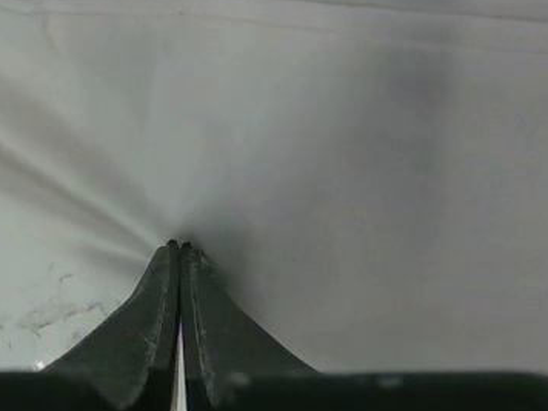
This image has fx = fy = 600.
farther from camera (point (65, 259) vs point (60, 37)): point (65, 259)
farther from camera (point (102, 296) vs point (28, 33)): point (102, 296)
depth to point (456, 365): 14.7 centimetres
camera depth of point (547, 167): 12.8 centimetres
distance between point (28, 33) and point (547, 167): 11.8 centimetres
